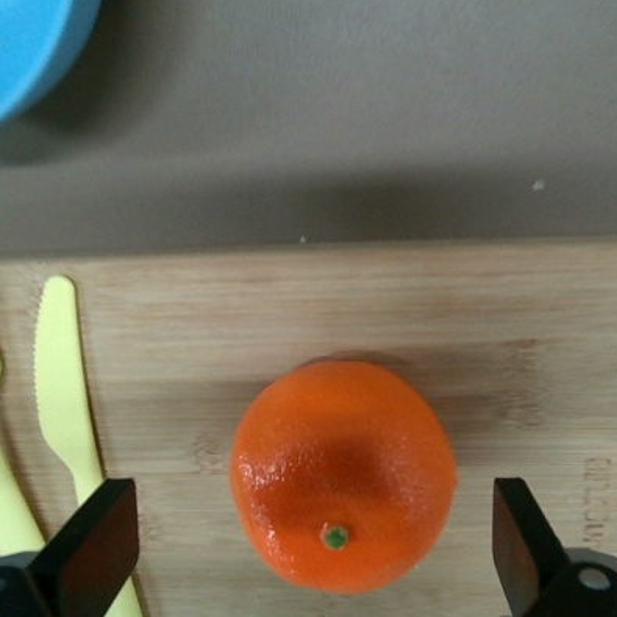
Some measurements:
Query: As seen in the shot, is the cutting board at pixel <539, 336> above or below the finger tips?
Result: In the shot, the cutting board at pixel <539, 336> is above the finger tips.
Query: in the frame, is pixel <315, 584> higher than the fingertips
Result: No.
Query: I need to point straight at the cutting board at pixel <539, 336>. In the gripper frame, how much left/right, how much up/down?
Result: Move the gripper 78 millimeters right and 30 millimeters up.
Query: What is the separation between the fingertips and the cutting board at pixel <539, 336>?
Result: Something like 103 millimeters.
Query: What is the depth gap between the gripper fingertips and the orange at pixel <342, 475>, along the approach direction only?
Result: Roughly 18 millimeters.
